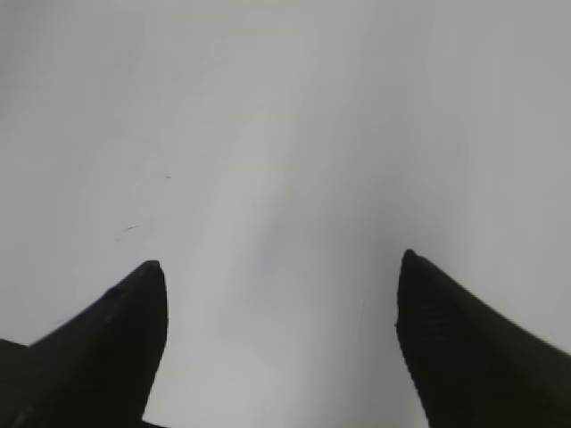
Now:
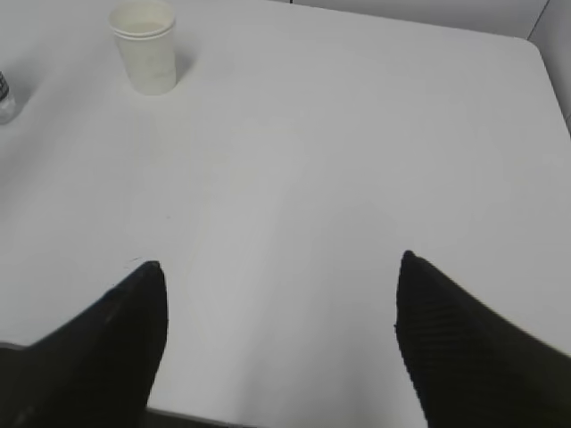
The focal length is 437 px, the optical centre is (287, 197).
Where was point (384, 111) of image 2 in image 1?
[455, 48]
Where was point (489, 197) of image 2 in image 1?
out of view
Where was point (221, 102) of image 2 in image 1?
[237, 26]
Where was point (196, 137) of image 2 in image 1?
[203, 81]
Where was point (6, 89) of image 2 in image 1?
out of view
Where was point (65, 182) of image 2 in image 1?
[42, 143]
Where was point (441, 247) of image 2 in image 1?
[499, 261]
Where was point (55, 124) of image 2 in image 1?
[27, 54]
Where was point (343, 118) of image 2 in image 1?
[398, 57]
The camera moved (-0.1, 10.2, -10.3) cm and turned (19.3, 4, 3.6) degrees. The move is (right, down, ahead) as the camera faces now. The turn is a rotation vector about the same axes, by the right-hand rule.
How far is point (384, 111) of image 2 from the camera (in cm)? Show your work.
In image 1: (455, 48)
Lens distortion: small
With the camera's turn undone = (455, 48) rotated by (-19.3, -4, -3.6) degrees = (408, 194)
Parallax in y = 194 - 111 = 83 px
Pixels from centre = 194 - 197 = -3 px
Depth = (focal length * move down - pixels from centre * move ahead) / parallax = (437 * 10.2 - (-3) * (-10.3)) / 83 = (4457.4 - 30.9) / 83 = 4426.5 / 83 = 53.3 cm
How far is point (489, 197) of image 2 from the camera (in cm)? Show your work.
In image 1: out of view, so can't triangulate
Depth by eye ≈ 45.9 cm
